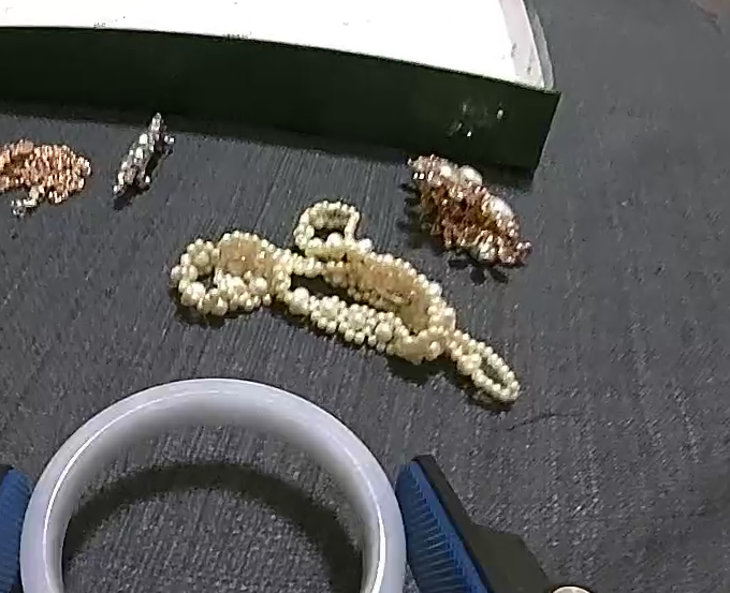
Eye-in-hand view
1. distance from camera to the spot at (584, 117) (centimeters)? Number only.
28
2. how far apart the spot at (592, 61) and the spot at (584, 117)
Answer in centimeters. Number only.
7
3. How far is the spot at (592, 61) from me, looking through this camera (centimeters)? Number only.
33
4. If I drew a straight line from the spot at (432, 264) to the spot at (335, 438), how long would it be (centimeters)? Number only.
9
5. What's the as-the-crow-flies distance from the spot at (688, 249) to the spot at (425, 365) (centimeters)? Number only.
12
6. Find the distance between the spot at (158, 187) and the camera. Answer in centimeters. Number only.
21
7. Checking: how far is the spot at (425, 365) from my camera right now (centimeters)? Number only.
17
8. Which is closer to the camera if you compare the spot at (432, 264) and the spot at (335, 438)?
spot at (335, 438)
